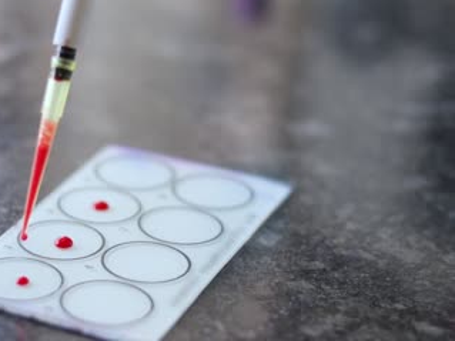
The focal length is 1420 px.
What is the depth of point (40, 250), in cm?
34.3
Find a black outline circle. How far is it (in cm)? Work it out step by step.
Position in the image: (106, 323)
Edge pixels: (59, 300), (154, 306)
Span in the image = sqrt((154 - 59)**2 + (306 - 300)**2) = 95 px
True span ~ 2.2 cm
Distance from the camera = focal length * true span / span in the image = 1420 * 2.2 / 95 = 32.9 cm
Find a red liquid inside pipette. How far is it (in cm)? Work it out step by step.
Position in the image: (37, 169)
Edge pixels: (22, 238), (50, 120)
Span in the image = sqrt((50 - 22)**2 + (238 - 120)**2) = 121 px
True span ~ 2.9 cm
Distance from the camera = focal length * true span / span in the image = 1420 * 2.9 / 121 = 34.0 cm
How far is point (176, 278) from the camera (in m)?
0.33
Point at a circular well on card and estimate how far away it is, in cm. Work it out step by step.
Position in the image: (106, 303)
Edge pixels: (62, 300), (153, 306)
Span in the image = sqrt((153 - 62)**2 + (306 - 300)**2) = 91 px
True span ~ 2.1 cm
Distance from the camera = focal length * true span / span in the image = 1420 * 2.1 / 91 = 32.8 cm
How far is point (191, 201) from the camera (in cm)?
37.5
